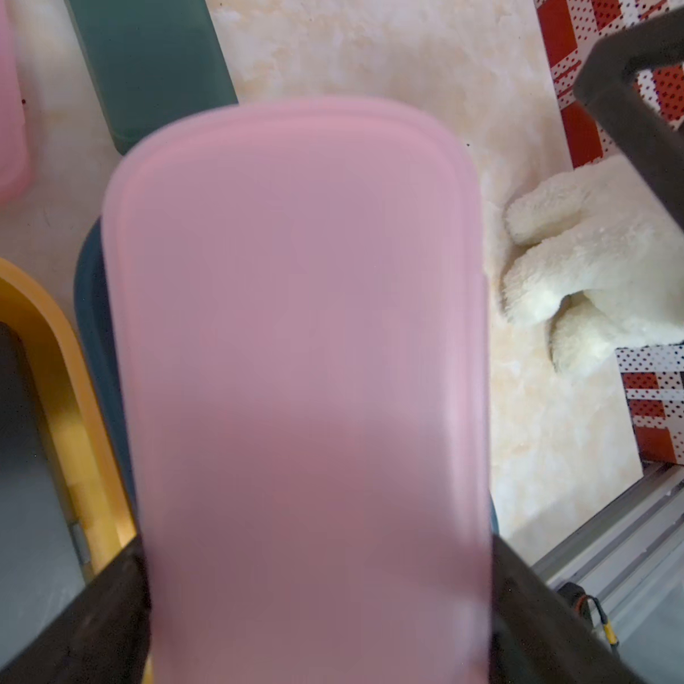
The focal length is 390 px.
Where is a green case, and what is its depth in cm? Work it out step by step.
Pixel: (151, 48)
Edges: (92, 78), (216, 37)
Span in the image = sqrt((216 - 92)**2 + (78 - 37)**2) = 131 px
Physical span ~ 6.9 cm
Depth = focal length * physical span / span in the image = 390 * 6.9 / 131 = 20.5 cm
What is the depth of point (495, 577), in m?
0.08
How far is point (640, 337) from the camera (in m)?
0.29
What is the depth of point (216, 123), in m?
0.07
